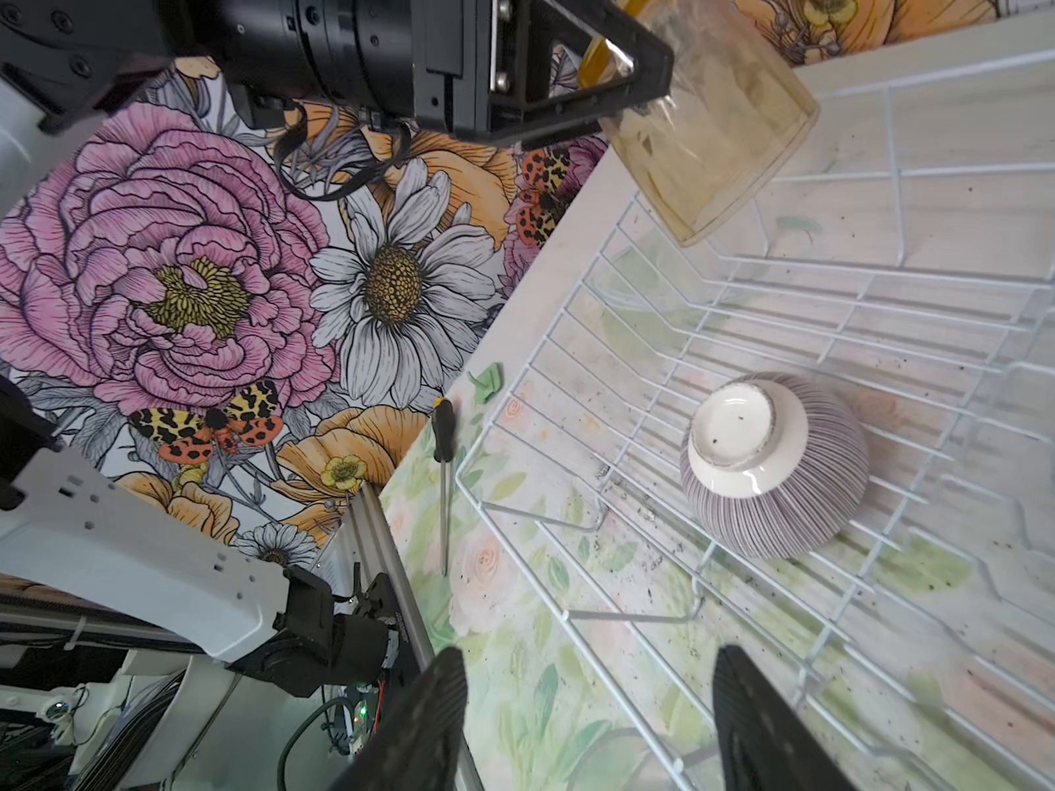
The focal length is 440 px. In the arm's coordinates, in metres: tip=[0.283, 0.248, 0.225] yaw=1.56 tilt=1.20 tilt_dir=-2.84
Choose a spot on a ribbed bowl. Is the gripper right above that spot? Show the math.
Ribbed bowl: at (775, 523)
Where the gripper would land: (837, 721)
Error right in the picture ≈ 0.007 m (measured in the arm's xy plane; from this camera angle, the point appears left of the landing spot)
Error up in the picture ≈ 0.082 m
Picture right, in the arm's axes = (cos(yaw), sin(yaw)) = (cos(1.56), sin(1.56)) = (0.011, 1.000)
Picture up, in the arm's axes = (-sin(yaw), cos(yaw)) = (-1.000, 0.011)
Move = error right × picture right + error up × picture up = 0.007 × (0.011, 1.000) + 0.082 × (-1.000, 0.011) = (-0.082, 0.008) m
New position = tip + move = (0.283, 0.248) + (-0.082, 0.008) = (0.201, 0.256) m
Distance to move = √((-0.082)² + 0.008²) = 0.082 m
Lined up (within 0.02 m)? 0.082 ≥ 0.02, so no
